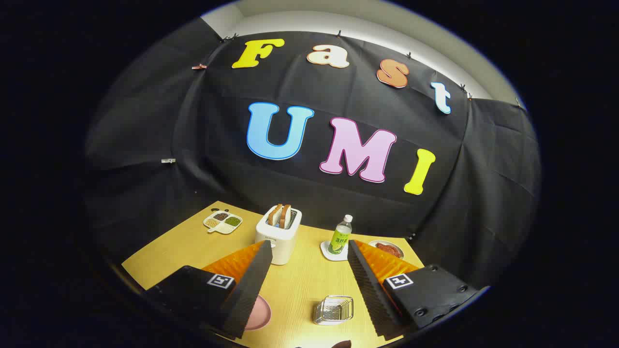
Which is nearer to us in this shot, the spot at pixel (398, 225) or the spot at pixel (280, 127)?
the spot at pixel (280, 127)
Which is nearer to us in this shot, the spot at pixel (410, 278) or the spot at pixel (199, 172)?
the spot at pixel (410, 278)
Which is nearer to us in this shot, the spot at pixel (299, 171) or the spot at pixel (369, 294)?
the spot at pixel (369, 294)
